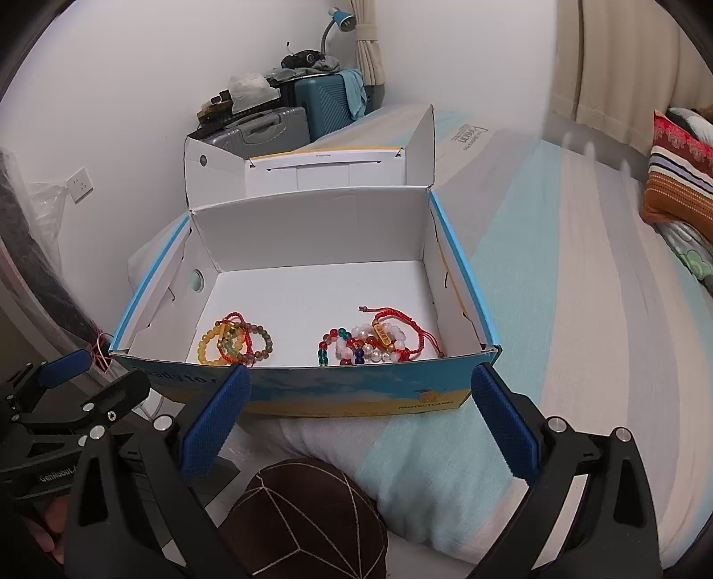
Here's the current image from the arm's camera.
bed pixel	(557, 276)
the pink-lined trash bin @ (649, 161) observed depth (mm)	Not found
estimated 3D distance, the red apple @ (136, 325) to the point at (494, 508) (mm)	Not visible
